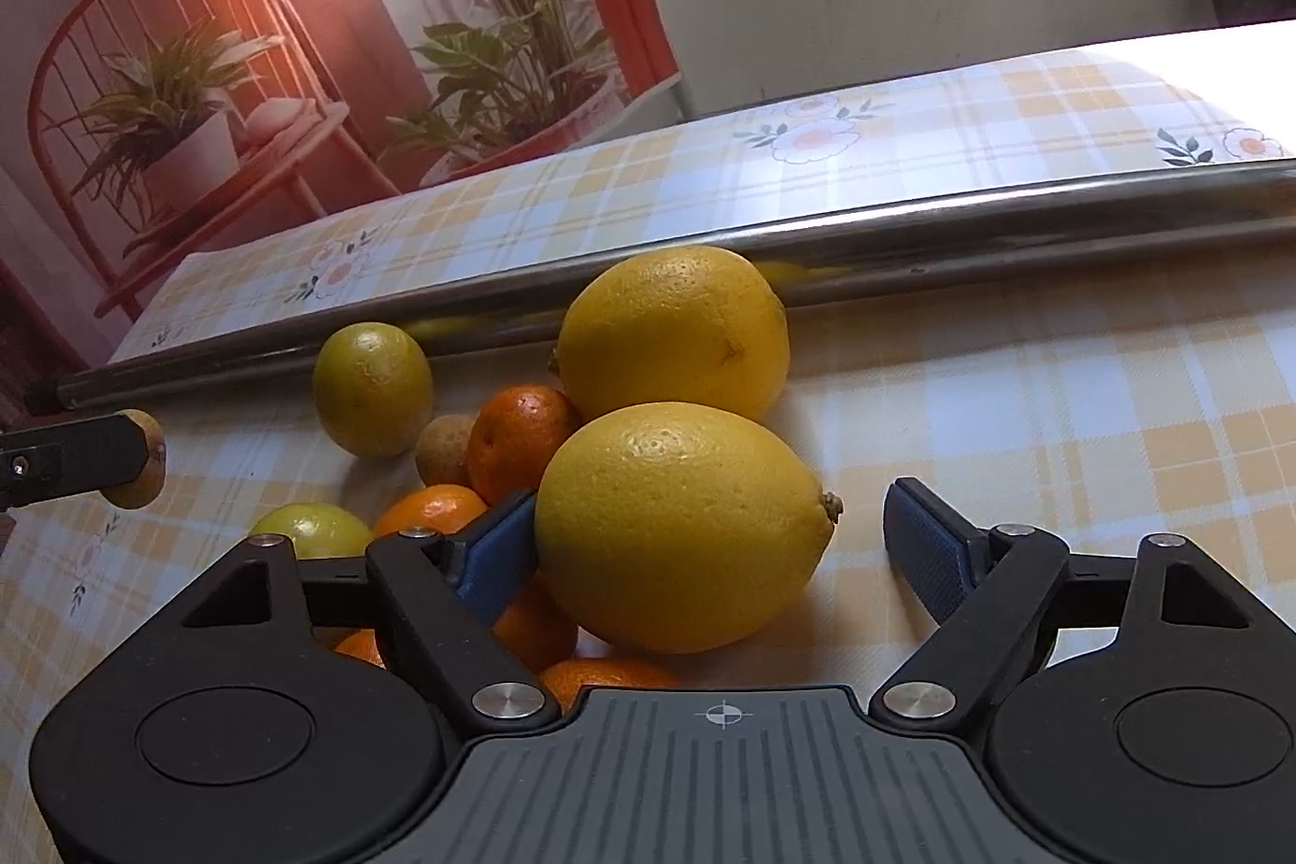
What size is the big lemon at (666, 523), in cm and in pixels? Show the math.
Real span ≈ 5.7 cm
Opposite edges: (552, 457), (796, 599)
Span in the image = sqrt((796 - 552)^2 + (599 - 457)^2) = 282 px
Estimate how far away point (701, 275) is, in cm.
17.2
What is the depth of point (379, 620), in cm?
8.5
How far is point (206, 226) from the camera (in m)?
0.747
